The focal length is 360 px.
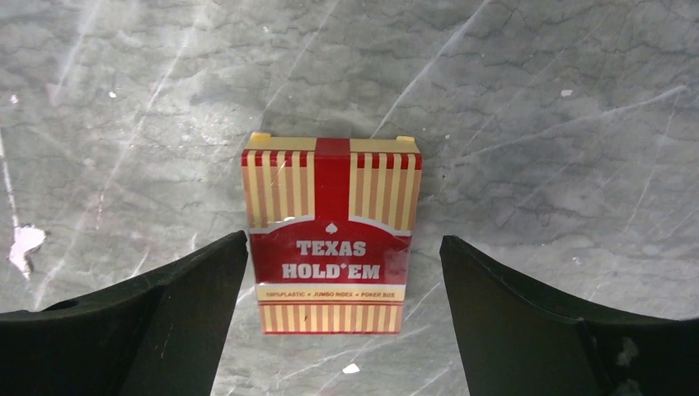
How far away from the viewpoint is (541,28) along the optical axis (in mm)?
128

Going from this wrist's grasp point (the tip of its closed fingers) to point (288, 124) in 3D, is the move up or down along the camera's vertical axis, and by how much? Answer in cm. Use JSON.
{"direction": "up", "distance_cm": 4.7}

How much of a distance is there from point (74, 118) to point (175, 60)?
4.8 centimetres

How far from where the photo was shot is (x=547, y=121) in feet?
0.473

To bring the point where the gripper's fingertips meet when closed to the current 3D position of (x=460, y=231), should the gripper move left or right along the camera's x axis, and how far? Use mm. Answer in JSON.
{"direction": "right", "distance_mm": 55}

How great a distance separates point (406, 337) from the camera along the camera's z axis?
0.659ft

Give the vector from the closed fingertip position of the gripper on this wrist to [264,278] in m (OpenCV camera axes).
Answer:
(-0.033, 0.016, 0.001)

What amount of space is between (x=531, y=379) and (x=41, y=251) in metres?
0.206

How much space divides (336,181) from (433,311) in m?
0.103

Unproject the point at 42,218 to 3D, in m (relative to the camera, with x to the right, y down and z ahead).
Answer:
(-0.139, 0.010, 0.157)

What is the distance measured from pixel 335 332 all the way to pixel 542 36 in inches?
5.90

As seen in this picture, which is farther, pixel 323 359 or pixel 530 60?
pixel 323 359

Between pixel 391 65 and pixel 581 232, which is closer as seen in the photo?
pixel 391 65

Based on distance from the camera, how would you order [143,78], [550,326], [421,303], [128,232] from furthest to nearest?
[421,303] → [128,232] → [143,78] → [550,326]

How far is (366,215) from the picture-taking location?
13.8 centimetres

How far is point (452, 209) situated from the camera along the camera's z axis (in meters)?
0.162

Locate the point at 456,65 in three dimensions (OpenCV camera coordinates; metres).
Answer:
(0.037, -0.049, 0.133)

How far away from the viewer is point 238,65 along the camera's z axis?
130mm

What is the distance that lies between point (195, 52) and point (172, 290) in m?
0.085

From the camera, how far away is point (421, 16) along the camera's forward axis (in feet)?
0.409

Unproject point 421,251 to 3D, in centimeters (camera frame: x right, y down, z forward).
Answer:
(3.2, 2.6, 17.3)

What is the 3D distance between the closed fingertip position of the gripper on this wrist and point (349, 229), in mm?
11

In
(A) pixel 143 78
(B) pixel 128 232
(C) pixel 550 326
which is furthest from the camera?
(B) pixel 128 232

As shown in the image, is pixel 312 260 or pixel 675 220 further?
pixel 675 220

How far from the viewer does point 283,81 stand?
0.133 m

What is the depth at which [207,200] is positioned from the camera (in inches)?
6.13
